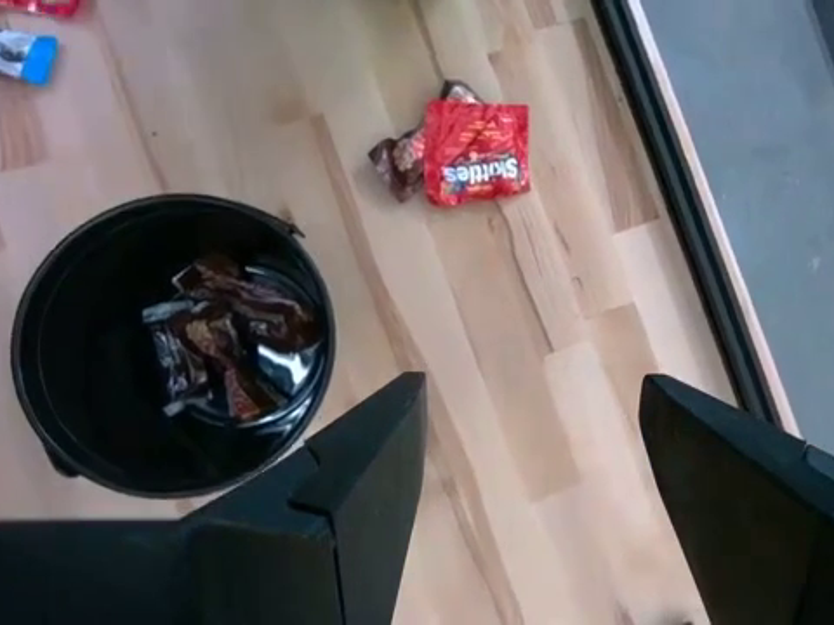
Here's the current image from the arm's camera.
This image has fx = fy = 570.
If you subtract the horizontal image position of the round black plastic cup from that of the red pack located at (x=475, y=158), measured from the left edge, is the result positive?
yes

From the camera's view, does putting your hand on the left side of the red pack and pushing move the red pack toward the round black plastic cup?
no

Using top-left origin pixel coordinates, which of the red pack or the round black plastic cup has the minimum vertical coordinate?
the red pack

